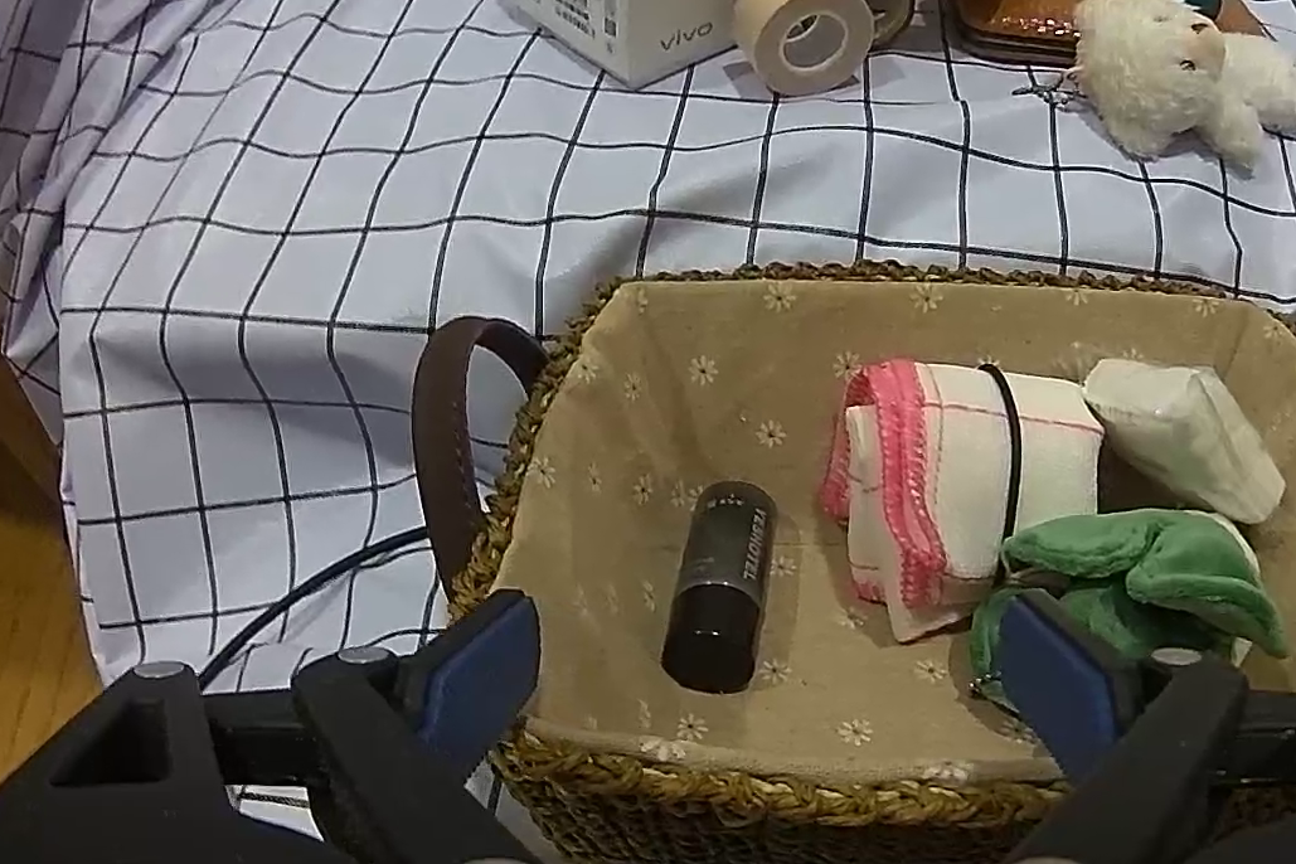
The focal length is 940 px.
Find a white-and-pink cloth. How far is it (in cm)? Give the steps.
Pixel: (917, 479)
Opposite edges: (944, 626), (973, 368)
Size in the image = sqrt((973 - 944)**2 + (626 - 368)**2) = 260 px
Actual size ~ 7.7 cm
Distance = focal length * actual size / size in the image = 940 * 7.7 / 260 = 27.8 cm
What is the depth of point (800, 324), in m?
0.294
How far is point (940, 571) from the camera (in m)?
0.251
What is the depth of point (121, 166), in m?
0.317
